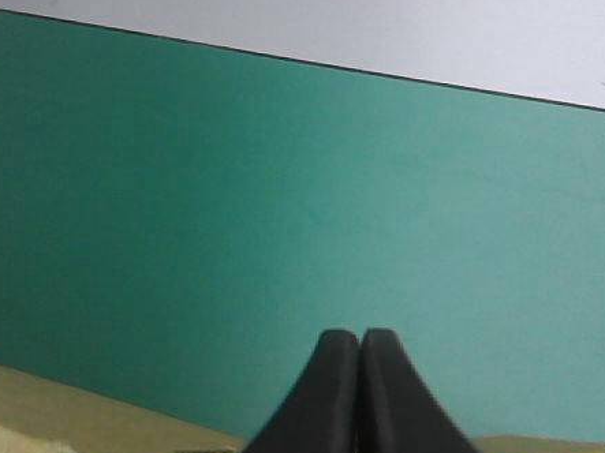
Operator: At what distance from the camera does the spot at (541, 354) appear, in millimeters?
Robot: 294
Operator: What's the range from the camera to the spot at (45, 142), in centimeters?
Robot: 37.5
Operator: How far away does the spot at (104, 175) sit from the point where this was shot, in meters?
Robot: 0.362
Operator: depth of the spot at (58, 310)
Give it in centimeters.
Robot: 33.5
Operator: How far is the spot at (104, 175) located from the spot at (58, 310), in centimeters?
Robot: 7.3
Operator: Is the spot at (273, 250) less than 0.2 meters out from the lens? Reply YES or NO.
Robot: NO
